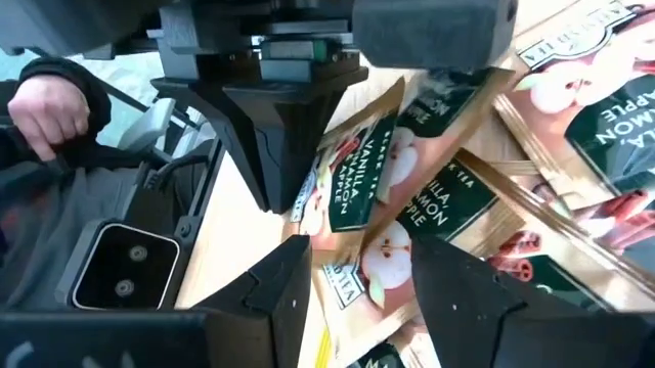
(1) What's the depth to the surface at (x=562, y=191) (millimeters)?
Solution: 99 millimeters
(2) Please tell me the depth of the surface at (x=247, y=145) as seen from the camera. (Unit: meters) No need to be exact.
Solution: 0.15 meters
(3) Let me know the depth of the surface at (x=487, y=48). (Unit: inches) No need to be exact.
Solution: 3 inches
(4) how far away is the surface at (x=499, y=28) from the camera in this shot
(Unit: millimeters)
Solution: 78 millimeters
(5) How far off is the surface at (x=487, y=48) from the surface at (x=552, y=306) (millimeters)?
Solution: 58 millimeters
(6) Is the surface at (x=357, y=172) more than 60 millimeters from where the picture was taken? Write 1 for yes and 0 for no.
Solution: 1
